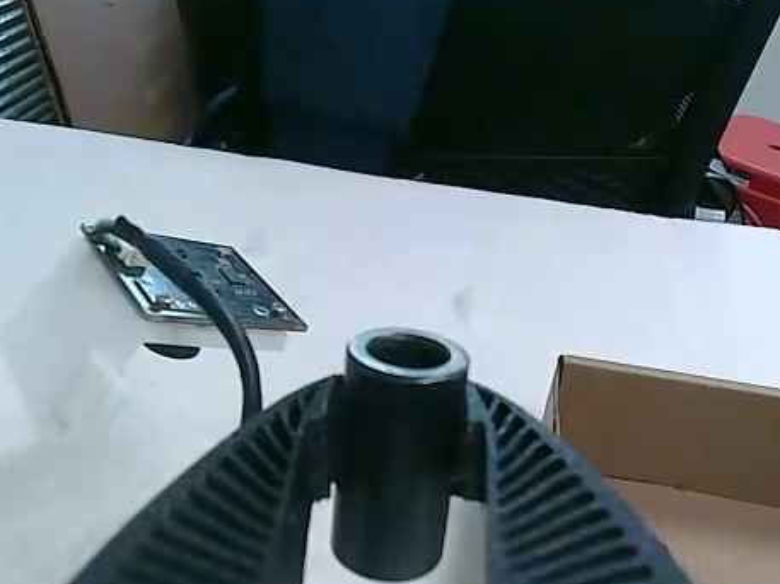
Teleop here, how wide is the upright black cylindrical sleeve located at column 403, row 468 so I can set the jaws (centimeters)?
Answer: The estimated width of the upright black cylindrical sleeve located at column 403, row 468 is 2.3 cm.
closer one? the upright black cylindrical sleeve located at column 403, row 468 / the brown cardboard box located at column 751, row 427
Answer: Of the two, the upright black cylindrical sleeve located at column 403, row 468 and the brown cardboard box located at column 751, row 427, the one nearest the camera is the upright black cylindrical sleeve.
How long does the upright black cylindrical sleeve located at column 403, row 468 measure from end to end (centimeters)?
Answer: A ruler laid along the upright black cylindrical sleeve located at column 403, row 468 would read about 4.4 cm.
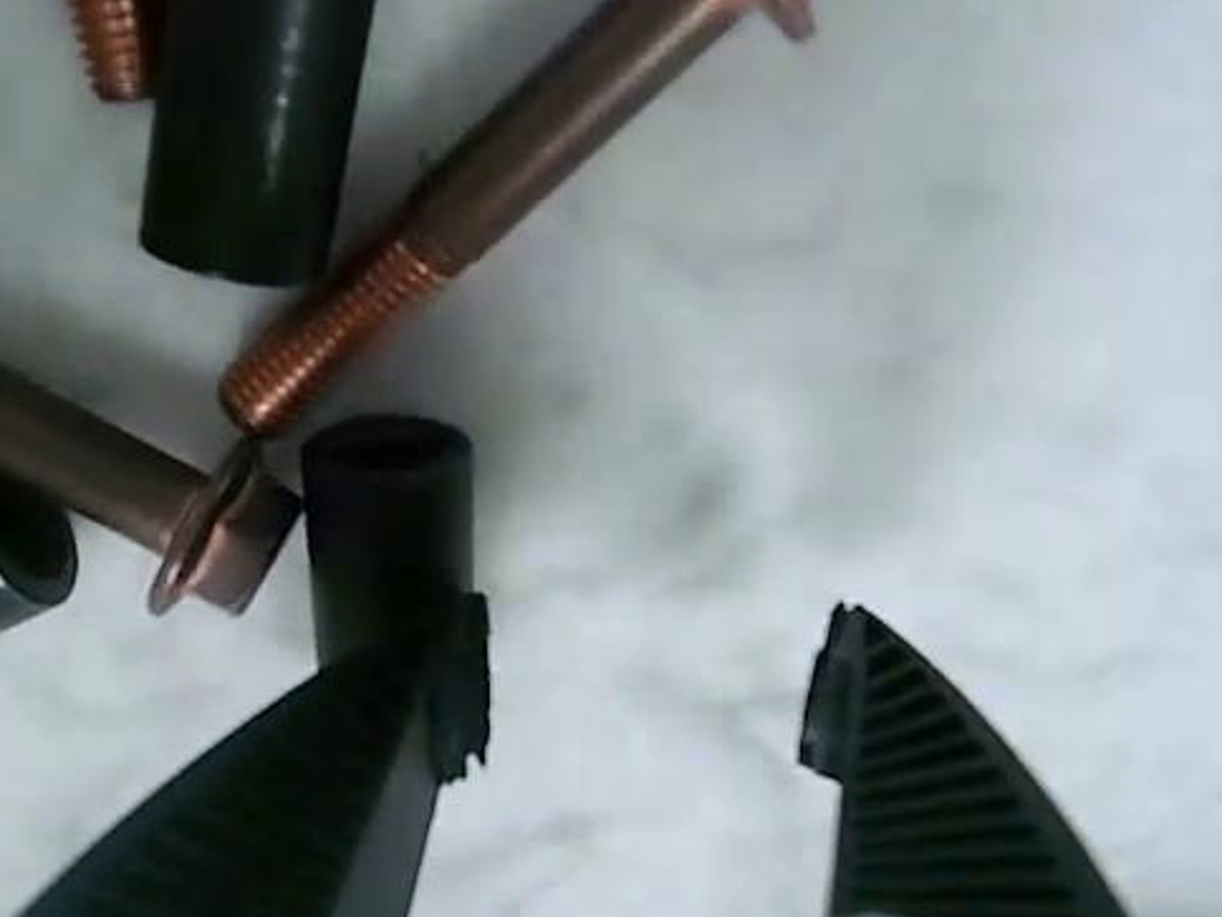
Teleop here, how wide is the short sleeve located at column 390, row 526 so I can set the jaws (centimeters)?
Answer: The estimated width of the short sleeve located at column 390, row 526 is 1.7 cm.
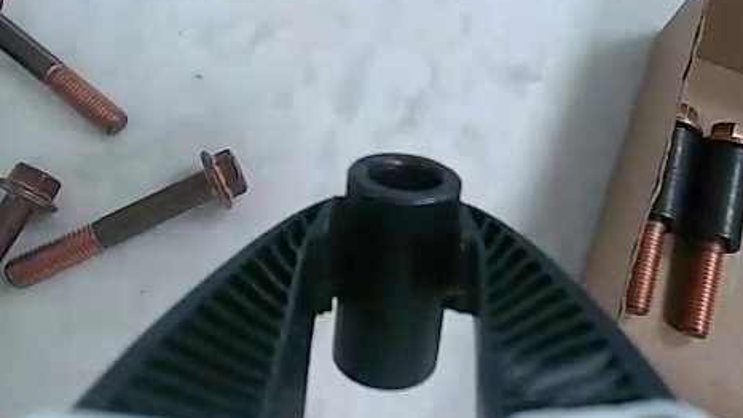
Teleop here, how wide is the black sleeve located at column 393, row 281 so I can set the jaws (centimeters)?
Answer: The estimated width of the black sleeve located at column 393, row 281 is 2.1 cm.
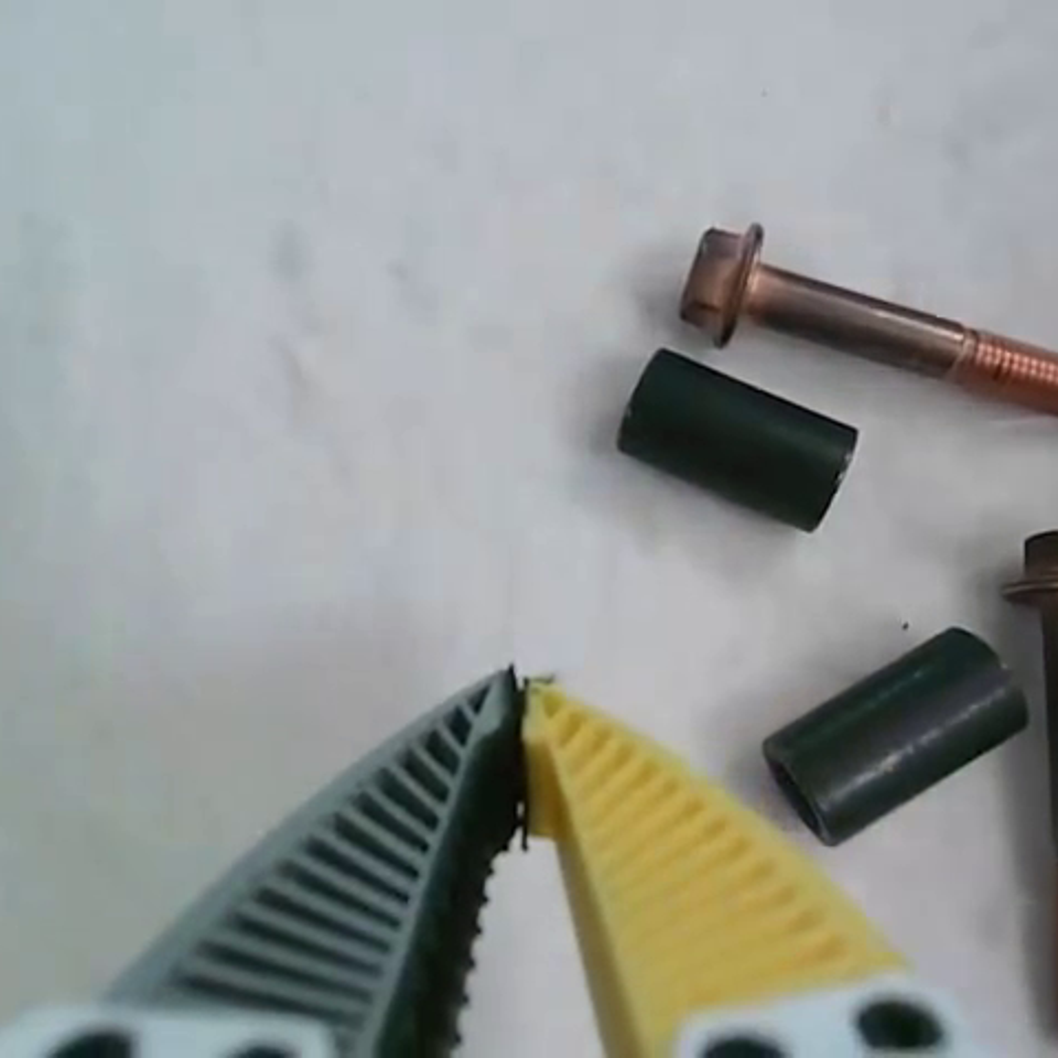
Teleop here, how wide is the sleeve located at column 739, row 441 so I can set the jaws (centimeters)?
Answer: The estimated width of the sleeve located at column 739, row 441 is 1.7 cm.
